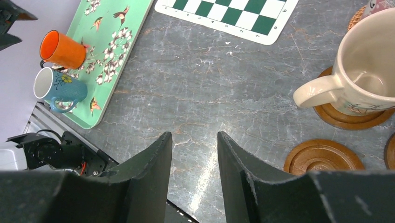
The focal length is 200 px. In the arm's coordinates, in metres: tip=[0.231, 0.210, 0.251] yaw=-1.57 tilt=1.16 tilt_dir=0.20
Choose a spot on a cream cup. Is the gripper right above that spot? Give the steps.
Cream cup: pixel (363, 73)
Going straight down, the gripper lands at: (252, 149)
Gap right in the picture ≈ 0.173 m
Gap up in the picture ≈ 0.105 m
Picture right, in the arm's axes = (cos(yaw), sin(yaw)) = (cos(-1.57), sin(-1.57)) = (0.001, -1.000)
Picture up, in the arm's axes = (-sin(yaw), cos(yaw)) = (1.000, 0.001)
Move = gap right × picture right + gap up × picture up = 0.173 × (0.001, -1.000) + 0.105 × (1.000, 0.001) = (0.105, -0.173) m
New position = tip + move = (0.231, 0.210) + (0.105, -0.173) = (0.336, 0.037) m
Distance to move = √(0.105² + (-0.173)²) = 0.202 m
Lined up (within 0.02 m)? 0.202 ≥ 0.02, so no
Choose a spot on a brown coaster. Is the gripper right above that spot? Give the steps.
Brown coaster: pixel (349, 118)
Going straight down, the gripper lands at: (252, 149)
Gap right in the picture ≈ 0.149 m
Gap up in the picture ≈ 0.042 m
Picture right, in the arm's axes = (cos(yaw), sin(yaw)) = (cos(-1.57), sin(-1.57)) = (0.001, -1.000)
Picture up, in the arm's axes = (-sin(yaw), cos(yaw)) = (1.000, 0.001)
Move = gap right × picture right + gap up × picture up = 0.149 × (0.001, -1.000) + 0.042 × (1.000, 0.001) = (0.042, -0.149) m
New position = tip + move = (0.231, 0.210) + (0.042, -0.149) = (0.273, 0.061) m
Distance to move = √(0.042² + (-0.149)²) = 0.155 m
Lined up (within 0.02 m)? 0.155 ≥ 0.02, so no
